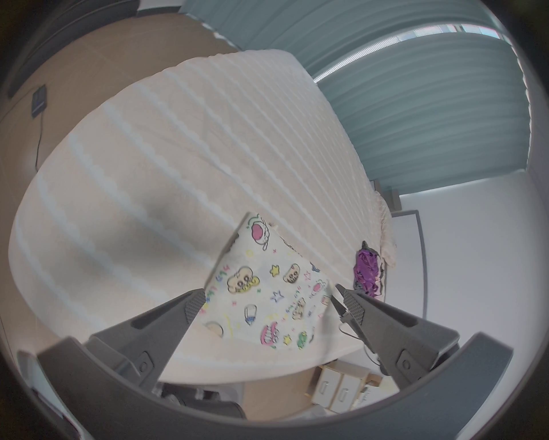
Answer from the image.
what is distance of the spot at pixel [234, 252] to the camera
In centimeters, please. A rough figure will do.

I'd say 23 centimeters.

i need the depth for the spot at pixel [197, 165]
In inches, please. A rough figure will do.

About 9 inches from the camera.

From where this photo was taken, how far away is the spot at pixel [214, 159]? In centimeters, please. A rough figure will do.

Depth: 25 centimeters.

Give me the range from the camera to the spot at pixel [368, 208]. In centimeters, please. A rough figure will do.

It's roughly 103 centimeters from the lens.

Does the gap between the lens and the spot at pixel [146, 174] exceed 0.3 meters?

no

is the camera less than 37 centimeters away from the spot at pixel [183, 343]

yes

